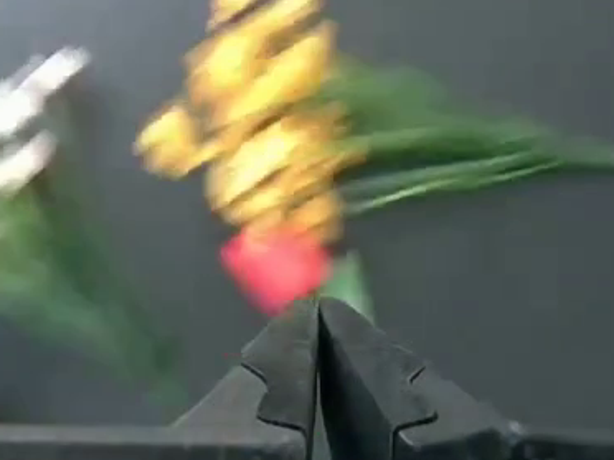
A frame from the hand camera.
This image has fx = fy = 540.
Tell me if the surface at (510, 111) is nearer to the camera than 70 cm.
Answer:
Yes.
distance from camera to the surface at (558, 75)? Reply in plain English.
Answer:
I'd say 30.8 cm.
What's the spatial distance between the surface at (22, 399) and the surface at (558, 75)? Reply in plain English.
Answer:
The distance is about 35.0 cm.
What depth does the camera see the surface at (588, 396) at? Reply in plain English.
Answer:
It's roughly 29.4 cm from the lens.
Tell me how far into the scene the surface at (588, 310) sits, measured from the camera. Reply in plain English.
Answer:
29.8 cm.
